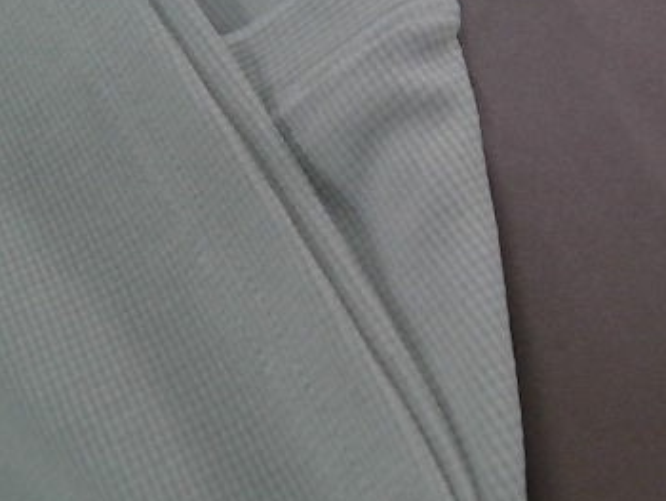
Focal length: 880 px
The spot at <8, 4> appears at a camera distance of 0.22 m.
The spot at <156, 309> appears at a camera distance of 0.19 m.
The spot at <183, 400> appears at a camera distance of 0.18 m.
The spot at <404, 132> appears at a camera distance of 0.20 m.
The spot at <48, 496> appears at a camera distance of 0.20 m.
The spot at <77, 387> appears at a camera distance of 0.19 m.
